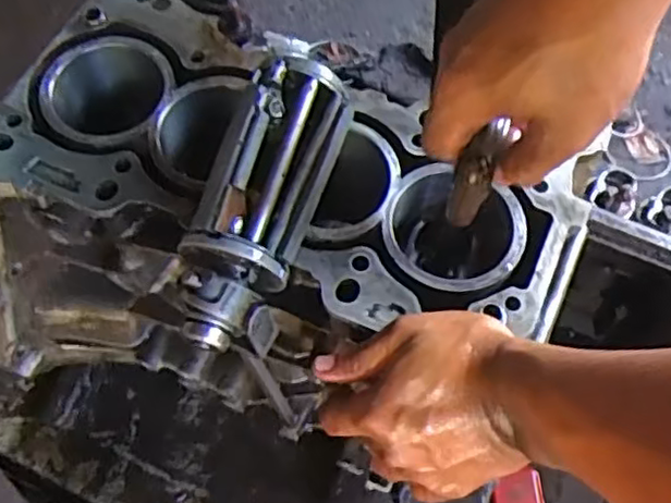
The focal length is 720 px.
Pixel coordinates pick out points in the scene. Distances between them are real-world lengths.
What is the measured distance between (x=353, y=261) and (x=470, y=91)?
0.147 metres

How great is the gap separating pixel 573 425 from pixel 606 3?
0.533 feet

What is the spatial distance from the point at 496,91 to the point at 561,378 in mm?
123

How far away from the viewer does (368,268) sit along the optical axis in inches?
16.78

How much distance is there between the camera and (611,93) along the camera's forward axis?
0.296 meters

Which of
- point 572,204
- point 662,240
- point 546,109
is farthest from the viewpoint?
point 662,240

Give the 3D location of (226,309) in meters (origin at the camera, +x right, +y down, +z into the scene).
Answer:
(-0.057, 0.030, 0.372)

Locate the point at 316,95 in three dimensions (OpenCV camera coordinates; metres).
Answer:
(-0.011, -0.088, 0.404)

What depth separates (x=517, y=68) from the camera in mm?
295

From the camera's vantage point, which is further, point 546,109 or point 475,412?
point 475,412

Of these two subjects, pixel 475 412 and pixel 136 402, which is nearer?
pixel 475 412

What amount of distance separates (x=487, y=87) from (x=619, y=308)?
73.3 cm

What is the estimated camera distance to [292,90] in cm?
40.3

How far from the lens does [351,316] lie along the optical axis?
0.410m

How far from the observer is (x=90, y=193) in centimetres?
44.5

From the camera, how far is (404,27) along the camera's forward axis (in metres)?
1.129

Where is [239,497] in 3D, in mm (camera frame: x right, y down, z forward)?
(-82, 208, 610)

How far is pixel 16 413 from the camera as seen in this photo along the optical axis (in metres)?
0.639

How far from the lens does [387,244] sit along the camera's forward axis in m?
0.436

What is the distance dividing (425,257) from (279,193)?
144mm

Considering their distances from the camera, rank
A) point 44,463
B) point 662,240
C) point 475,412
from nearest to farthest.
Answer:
point 475,412, point 44,463, point 662,240

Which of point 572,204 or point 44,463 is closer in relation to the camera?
point 572,204

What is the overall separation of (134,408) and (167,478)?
0.069 m
